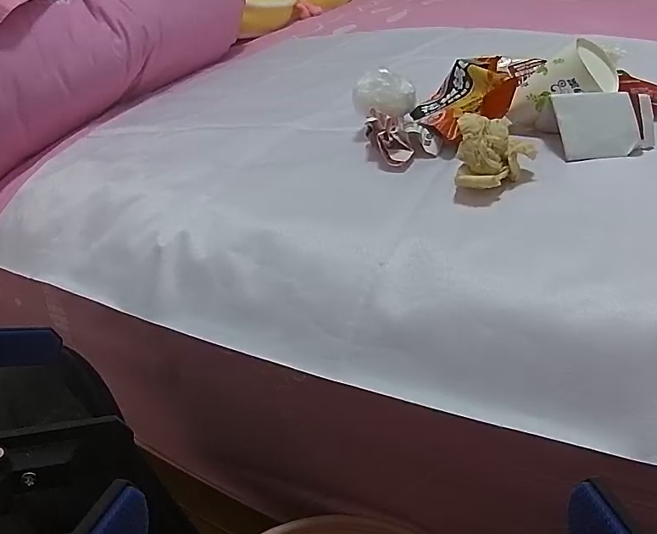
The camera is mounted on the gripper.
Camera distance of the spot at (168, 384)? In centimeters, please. 44.8 cm from the camera.
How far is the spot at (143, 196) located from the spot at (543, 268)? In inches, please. Around 15.1 in.
